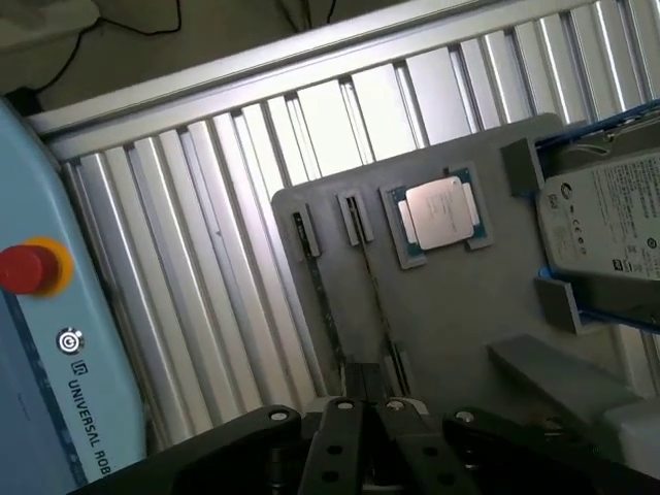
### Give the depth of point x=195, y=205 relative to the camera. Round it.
29 centimetres.

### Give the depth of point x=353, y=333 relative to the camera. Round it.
28 centimetres.

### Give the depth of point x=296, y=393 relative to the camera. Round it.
29 centimetres.

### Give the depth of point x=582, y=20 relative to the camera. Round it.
28 centimetres.

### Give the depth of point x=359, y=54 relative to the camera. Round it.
28 centimetres.

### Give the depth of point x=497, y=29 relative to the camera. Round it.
28 centimetres.

